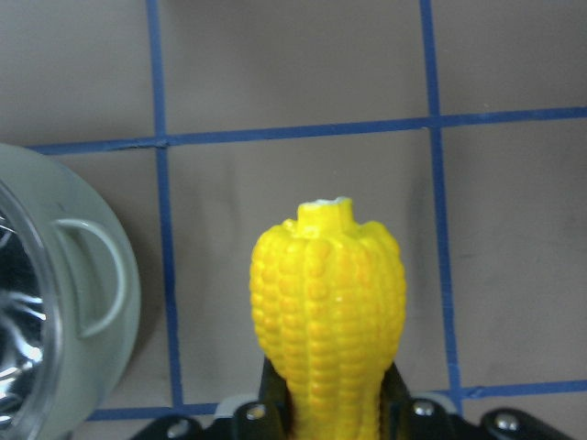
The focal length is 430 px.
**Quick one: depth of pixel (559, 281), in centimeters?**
36.7 centimeters.

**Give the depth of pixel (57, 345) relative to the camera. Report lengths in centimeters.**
23.9 centimeters.

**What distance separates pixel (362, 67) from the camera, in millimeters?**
371 millimeters.

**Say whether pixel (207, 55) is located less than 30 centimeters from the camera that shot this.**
No.

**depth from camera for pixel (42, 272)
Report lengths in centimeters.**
23.7 centimeters.

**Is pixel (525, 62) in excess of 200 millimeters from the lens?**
Yes.

